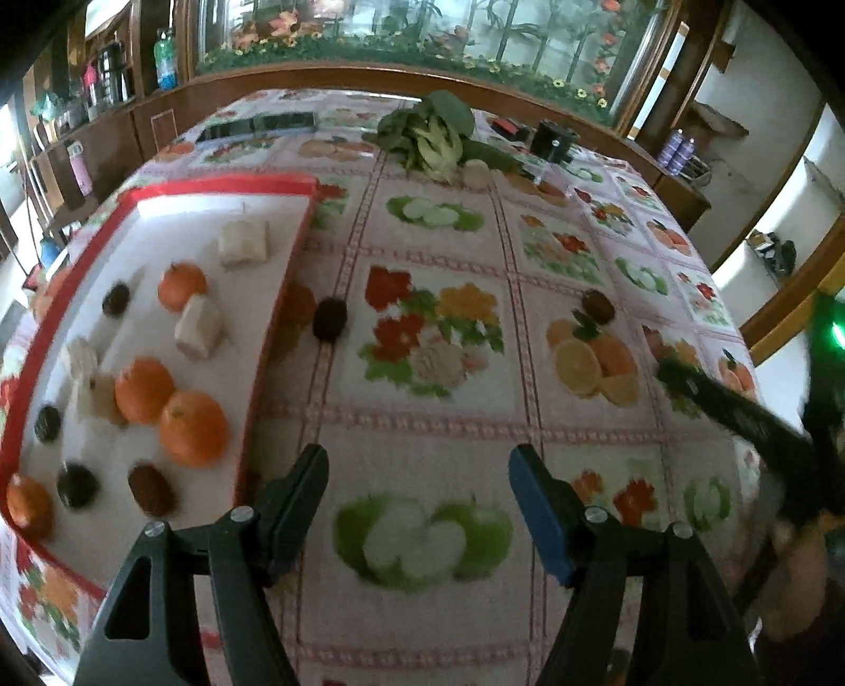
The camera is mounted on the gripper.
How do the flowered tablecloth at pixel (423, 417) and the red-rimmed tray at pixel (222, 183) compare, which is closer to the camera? the flowered tablecloth
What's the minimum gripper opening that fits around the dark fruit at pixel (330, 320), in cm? That'd be about 1.9 centimeters.
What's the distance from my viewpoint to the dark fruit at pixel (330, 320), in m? About 0.173 meters.
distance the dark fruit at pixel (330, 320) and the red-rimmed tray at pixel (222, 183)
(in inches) Best guess: 6.8 inches.
